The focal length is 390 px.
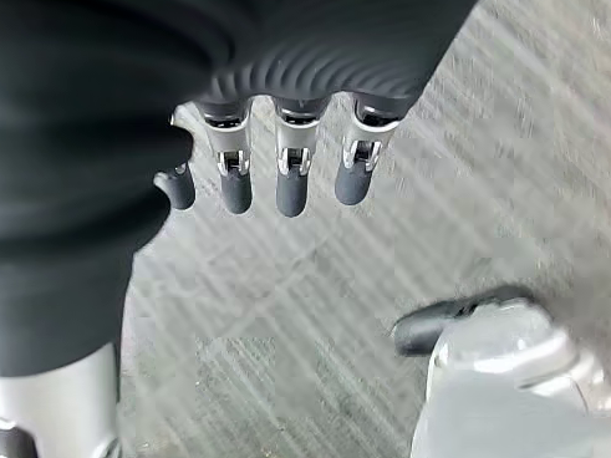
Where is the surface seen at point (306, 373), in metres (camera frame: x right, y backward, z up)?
(0.001, -0.647, -0.244)

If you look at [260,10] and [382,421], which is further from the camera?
[382,421]

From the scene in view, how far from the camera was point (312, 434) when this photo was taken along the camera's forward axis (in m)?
0.641

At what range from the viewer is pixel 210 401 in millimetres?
676

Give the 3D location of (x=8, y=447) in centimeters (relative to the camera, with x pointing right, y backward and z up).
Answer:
(-5.4, -6.3, -4.0)

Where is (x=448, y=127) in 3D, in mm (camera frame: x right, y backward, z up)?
(205, -620, 146)

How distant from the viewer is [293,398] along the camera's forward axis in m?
0.649

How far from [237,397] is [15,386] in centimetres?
67.0

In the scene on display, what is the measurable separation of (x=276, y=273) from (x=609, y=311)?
1.519ft

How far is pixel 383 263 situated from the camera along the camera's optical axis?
631 millimetres

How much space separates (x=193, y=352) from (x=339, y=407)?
272 mm

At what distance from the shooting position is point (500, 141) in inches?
23.95

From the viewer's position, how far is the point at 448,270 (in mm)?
613

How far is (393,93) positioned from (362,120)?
3.8cm

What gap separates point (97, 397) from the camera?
72mm

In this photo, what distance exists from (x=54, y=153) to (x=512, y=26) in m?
0.702

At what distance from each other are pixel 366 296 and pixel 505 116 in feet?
1.061

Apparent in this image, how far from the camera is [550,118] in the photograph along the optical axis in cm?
60.0

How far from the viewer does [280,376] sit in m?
0.655

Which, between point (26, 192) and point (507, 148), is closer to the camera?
point (26, 192)
